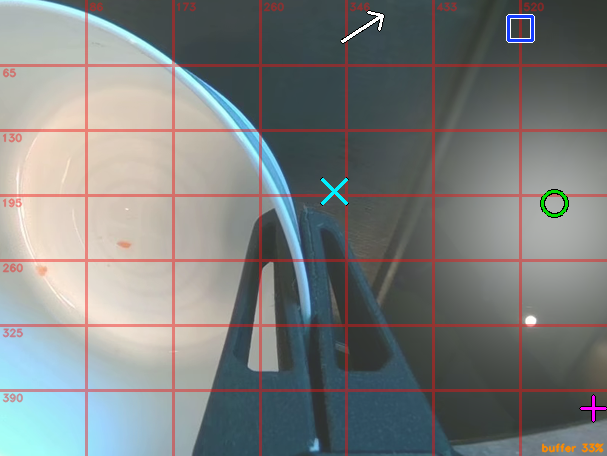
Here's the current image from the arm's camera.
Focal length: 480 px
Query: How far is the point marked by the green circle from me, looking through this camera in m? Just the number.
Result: 0.237
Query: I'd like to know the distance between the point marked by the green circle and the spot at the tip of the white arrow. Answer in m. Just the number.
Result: 0.119
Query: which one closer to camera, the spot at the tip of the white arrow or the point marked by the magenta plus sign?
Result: spot at the tip of the white arrow
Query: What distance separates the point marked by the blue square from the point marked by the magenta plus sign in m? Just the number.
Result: 0.191
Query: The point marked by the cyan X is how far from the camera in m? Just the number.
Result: 0.240
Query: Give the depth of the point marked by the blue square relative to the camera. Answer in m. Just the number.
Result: 0.220
